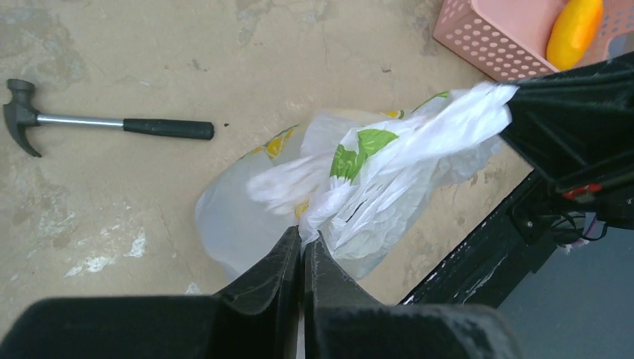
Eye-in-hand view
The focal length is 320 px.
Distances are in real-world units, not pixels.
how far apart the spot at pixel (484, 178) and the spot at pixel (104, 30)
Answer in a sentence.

From the spot at pixel (484, 178) to the spot at pixel (104, 30) it is 49.4 centimeters.

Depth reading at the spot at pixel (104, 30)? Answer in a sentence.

As far as I can tell, the spot at pixel (104, 30) is 30.2 centimeters from the camera.

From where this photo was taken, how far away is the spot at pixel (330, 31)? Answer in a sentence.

The distance between the lens and the spot at pixel (330, 31) is 38.3 centimeters.

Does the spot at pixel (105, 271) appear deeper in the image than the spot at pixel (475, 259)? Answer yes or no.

No

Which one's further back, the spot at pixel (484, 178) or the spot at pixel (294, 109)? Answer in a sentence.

Given the spot at pixel (484, 178) and the spot at pixel (294, 109), the farther one from the lens is the spot at pixel (484, 178).

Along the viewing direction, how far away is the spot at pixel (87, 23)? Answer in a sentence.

The estimated depth of the spot at pixel (87, 23) from the camera is 29.7 centimeters.

